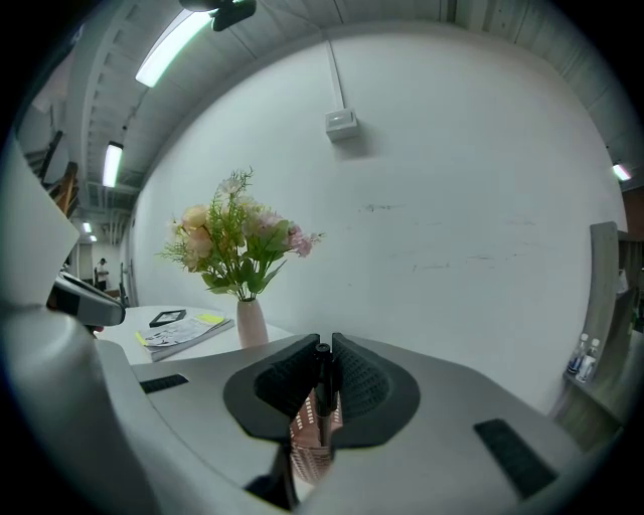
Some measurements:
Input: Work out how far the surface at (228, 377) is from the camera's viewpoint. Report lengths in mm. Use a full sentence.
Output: Measured from the camera, the surface at (228, 377) is 46 mm away.
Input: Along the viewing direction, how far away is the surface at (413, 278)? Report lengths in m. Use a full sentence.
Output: The range from the camera to the surface at (413, 278) is 0.330 m.
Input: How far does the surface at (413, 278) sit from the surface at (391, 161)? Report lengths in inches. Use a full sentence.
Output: The surface at (391, 161) and the surface at (413, 278) are 11.9 in apart.
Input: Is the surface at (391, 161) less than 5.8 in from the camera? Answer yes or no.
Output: No
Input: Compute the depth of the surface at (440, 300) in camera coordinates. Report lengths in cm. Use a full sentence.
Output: Relative to the camera, the surface at (440, 300) sits at a depth of 30.6 cm.
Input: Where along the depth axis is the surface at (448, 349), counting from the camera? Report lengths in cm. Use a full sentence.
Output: The distance between the lens and the surface at (448, 349) is 29.2 cm.
